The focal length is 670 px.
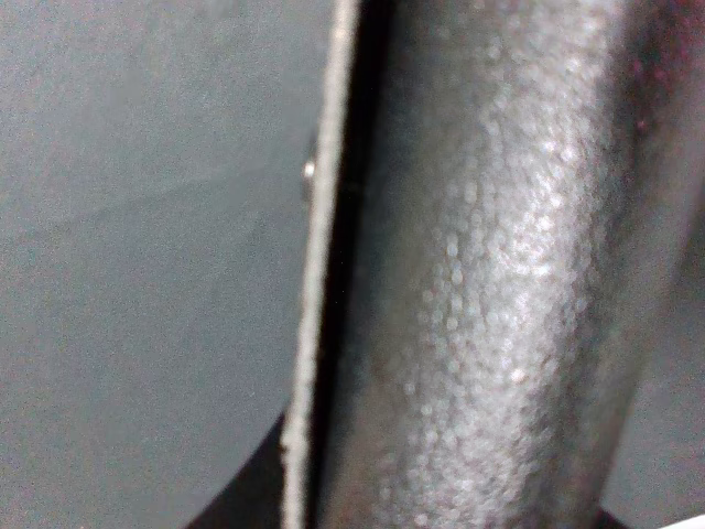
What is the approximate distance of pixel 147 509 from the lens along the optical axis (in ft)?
1.221

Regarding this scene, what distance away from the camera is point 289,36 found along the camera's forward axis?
0.287 metres

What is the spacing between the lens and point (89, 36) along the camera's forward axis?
0.958 ft

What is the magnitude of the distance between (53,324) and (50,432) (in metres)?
0.063

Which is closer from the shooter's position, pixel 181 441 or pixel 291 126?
pixel 291 126

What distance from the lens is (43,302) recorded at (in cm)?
33.4

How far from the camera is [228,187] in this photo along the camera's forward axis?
311 millimetres

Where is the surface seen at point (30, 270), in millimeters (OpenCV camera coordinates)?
(-156, 5, 329)

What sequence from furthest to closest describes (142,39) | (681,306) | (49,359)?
(49,359) > (681,306) > (142,39)

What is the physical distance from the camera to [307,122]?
0.299 m

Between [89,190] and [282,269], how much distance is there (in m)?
0.096

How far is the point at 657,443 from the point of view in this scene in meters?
0.341

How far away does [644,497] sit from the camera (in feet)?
1.151

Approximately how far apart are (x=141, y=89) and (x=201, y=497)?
0.217 metres

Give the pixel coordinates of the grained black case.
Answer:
[496,276]

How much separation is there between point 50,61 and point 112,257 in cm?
9.2

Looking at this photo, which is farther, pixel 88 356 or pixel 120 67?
pixel 88 356

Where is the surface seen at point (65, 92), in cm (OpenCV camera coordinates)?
(-12.7, -7.5, 30.0)
